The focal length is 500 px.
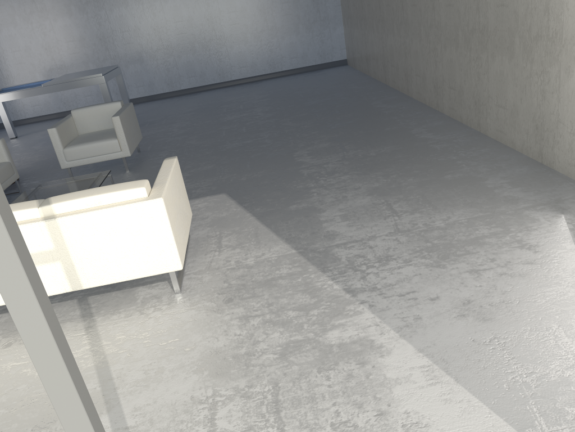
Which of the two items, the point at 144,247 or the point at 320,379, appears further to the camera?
the point at 144,247

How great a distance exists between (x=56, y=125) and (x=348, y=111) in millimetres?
3365

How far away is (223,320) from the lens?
254cm

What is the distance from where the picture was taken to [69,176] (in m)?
5.57

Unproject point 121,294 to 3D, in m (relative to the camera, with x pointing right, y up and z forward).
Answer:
(-0.99, -0.46, 2.95)

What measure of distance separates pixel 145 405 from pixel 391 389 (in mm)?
1010

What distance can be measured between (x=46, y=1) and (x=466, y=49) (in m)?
7.62

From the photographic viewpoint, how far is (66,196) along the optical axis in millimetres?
2686

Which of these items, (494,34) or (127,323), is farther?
(494,34)

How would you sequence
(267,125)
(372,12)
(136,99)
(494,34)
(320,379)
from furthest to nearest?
1. (136,99)
2. (372,12)
3. (267,125)
4. (494,34)
5. (320,379)

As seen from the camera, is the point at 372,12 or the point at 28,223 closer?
the point at 28,223

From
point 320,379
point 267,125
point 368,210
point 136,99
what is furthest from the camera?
point 136,99

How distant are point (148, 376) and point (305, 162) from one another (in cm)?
282

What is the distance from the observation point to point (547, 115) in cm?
352

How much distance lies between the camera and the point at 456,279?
2530mm

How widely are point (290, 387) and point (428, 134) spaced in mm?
3432

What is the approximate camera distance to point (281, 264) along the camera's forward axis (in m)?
2.96

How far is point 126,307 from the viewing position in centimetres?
280

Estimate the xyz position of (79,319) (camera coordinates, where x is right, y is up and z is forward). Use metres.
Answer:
(-1.16, -0.57, 2.78)

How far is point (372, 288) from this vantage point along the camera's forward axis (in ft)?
8.47

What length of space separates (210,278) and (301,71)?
754 cm

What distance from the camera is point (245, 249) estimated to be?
3.22m

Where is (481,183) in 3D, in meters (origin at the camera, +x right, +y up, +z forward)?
(1.39, 0.24, 3.57)
